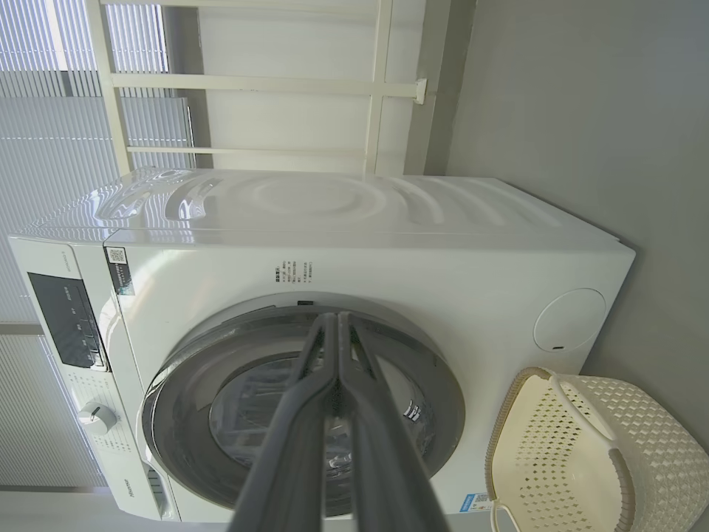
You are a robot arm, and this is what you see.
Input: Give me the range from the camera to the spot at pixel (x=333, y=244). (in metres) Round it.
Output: 0.43 metres
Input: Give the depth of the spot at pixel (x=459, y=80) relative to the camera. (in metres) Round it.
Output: 1.00 metres
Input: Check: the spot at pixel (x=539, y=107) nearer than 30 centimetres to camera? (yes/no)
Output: no
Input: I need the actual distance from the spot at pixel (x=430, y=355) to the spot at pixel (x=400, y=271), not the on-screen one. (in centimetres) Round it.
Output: 11 centimetres
